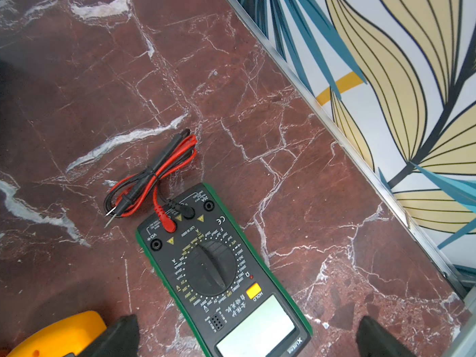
As seen by the hand camera, should the hand move up or down to line up on the green meter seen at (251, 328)?
down
What's the z-distance of the green meter from the camera? Measure in inches. Roughly is fine.
about 8 inches
